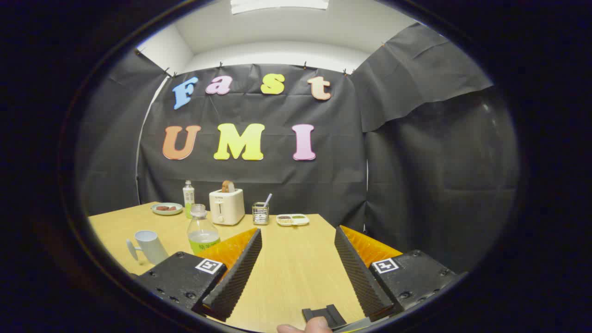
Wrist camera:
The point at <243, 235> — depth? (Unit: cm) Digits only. 11.9
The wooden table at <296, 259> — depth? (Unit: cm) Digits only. 34.2
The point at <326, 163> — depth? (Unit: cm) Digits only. 97.9
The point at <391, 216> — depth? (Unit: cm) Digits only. 70.2
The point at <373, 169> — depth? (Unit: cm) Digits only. 89.0
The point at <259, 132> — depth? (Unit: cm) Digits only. 94.5
